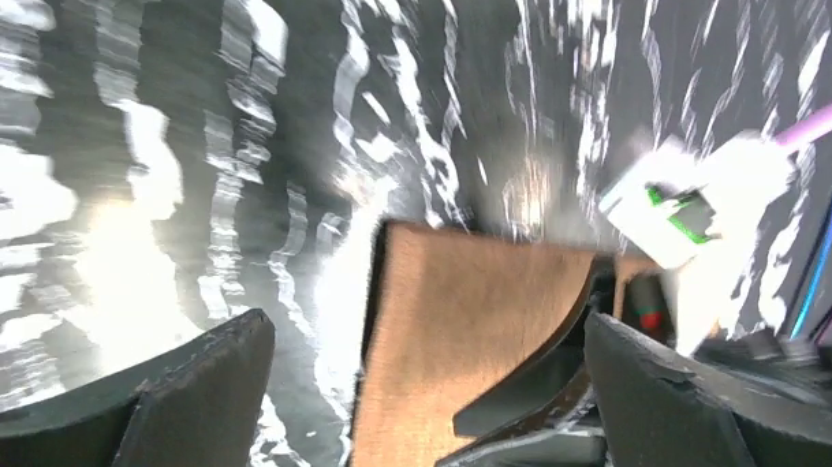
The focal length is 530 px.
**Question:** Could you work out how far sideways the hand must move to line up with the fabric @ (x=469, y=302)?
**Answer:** 0.019 meters right

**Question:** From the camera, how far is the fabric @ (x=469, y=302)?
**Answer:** approximately 0.311 meters

